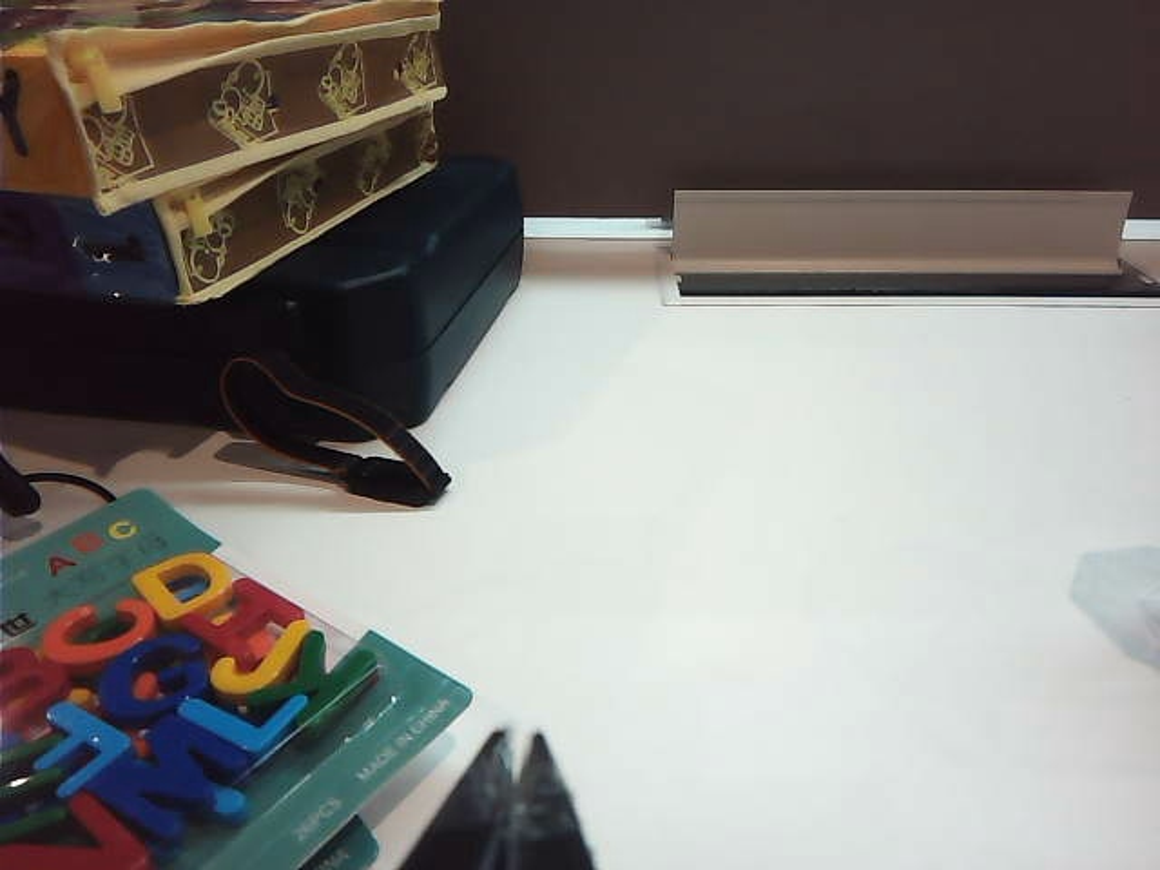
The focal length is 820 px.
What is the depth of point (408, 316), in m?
0.416
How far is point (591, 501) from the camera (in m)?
0.392
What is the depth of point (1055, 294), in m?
0.622
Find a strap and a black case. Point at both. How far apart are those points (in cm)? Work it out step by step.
Strap: pixel (267, 390), depth ≈ 40.7 cm
Black case: pixel (385, 303), depth ≈ 40.5 cm
Offset across the image ≈ 7.2 cm
Depth offset = 40.7 - 40.5 = 0.2 cm
Straight-line distance = √(offset across the image² + depth offset²) = √(7.2² + 0.2²) = 7.2 cm
